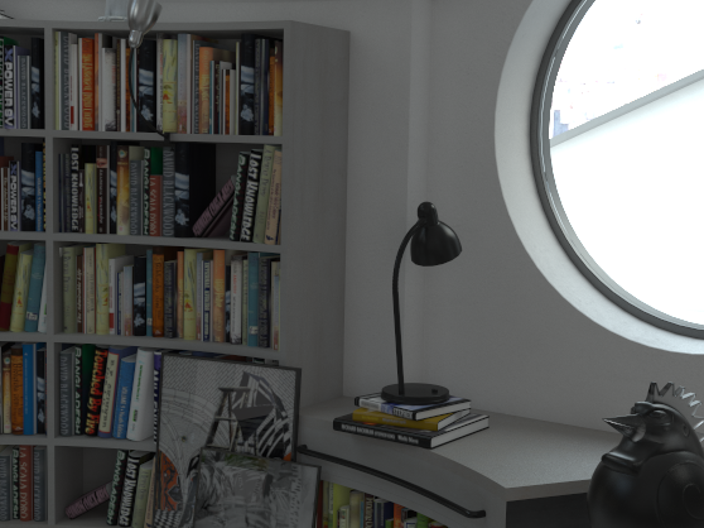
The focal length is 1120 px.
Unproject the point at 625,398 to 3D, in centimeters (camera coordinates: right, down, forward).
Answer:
(92, 45, 370)

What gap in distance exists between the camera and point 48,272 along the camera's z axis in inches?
168

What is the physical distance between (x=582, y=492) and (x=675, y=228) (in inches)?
830

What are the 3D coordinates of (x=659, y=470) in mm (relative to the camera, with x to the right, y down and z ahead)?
(722, 486, 2576)

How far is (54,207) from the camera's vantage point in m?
4.27

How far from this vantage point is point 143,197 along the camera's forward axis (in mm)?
4252

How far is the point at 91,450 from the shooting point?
465cm

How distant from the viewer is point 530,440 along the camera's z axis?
3623mm

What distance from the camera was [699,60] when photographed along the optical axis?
33805 millimetres

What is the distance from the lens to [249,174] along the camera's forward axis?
4.02 meters

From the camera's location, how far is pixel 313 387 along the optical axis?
4.11 metres

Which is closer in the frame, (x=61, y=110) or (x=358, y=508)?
(x=358, y=508)

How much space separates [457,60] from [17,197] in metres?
1.72

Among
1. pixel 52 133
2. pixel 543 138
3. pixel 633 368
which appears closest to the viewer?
pixel 633 368

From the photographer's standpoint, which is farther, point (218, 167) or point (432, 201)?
point (218, 167)

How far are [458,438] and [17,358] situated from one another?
1.76 metres

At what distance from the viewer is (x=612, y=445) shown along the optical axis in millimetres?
3566

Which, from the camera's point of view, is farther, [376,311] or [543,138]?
[543,138]

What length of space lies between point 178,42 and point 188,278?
0.86 m

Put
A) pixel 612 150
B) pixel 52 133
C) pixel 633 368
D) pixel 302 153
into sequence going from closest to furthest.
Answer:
1. pixel 633 368
2. pixel 302 153
3. pixel 52 133
4. pixel 612 150

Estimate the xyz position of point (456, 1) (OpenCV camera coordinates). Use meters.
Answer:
(0.37, -0.94, 4.00)

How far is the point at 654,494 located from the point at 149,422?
2315 millimetres

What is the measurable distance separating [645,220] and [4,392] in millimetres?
20640
